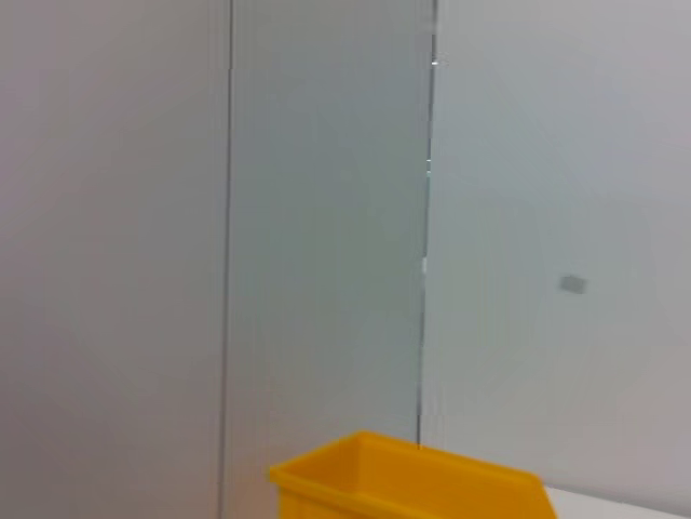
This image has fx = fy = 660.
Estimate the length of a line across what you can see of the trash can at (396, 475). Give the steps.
Real span: about 22.4 cm
Opposite edges: (269, 475), (534, 475)
Span in the image = 534 - 269 = 265 px
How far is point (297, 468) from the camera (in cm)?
57.4
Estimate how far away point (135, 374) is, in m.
0.509
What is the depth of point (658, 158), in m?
0.777
